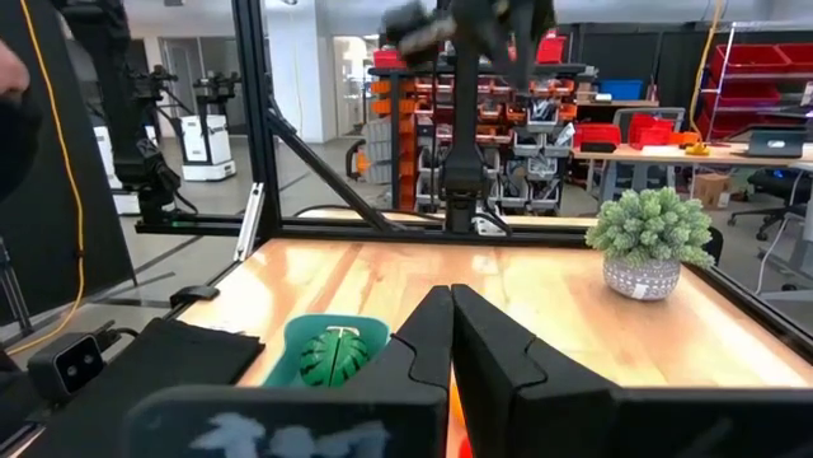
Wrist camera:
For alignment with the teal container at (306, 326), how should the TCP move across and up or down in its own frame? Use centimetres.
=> 11.0 to the left and 17.2 down
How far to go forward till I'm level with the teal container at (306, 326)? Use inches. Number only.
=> 9.7
